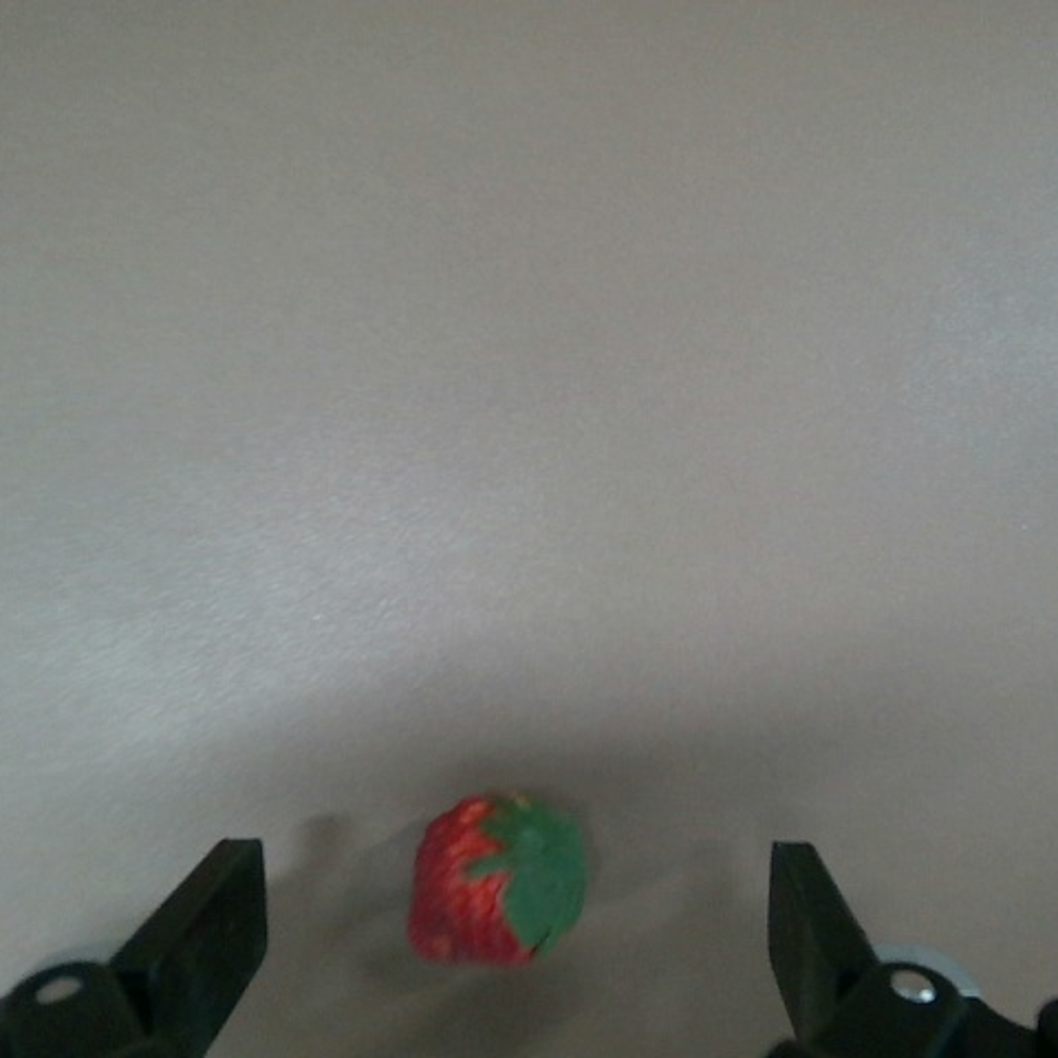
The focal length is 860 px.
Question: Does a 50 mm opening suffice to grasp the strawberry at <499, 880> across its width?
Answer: yes

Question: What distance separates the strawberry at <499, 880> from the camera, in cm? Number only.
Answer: 15.6

